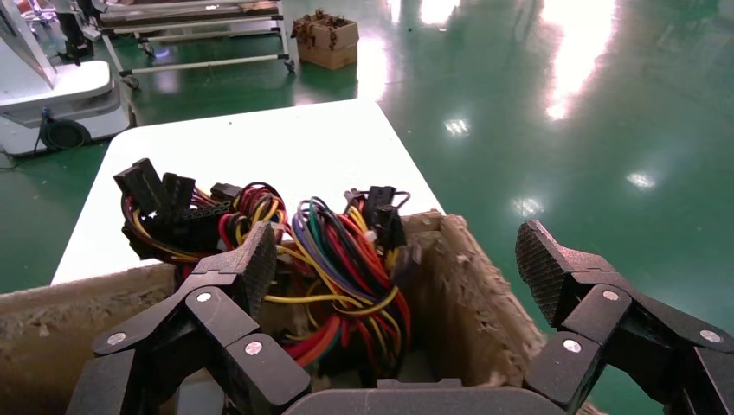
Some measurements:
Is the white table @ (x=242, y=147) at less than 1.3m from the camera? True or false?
true
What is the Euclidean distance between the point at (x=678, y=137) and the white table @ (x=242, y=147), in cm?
about 244.6cm
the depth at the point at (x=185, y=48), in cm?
about 312.5cm
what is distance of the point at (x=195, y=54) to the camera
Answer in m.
about 3.049m
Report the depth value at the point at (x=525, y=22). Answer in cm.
about 354.8cm
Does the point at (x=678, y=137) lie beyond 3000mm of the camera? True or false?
false
